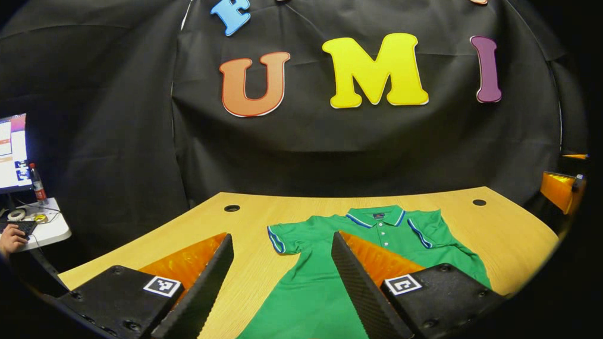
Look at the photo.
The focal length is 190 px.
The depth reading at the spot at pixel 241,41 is 60.6 cm.
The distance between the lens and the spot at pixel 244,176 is 72.8 cm.
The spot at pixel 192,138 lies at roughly 71.6 cm from the camera.
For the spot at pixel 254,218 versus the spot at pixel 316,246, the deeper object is the spot at pixel 254,218.
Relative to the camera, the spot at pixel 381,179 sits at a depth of 62.8 cm.
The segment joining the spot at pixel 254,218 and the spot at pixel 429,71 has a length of 80.3 cm.
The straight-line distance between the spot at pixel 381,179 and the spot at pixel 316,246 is 38.9 cm.
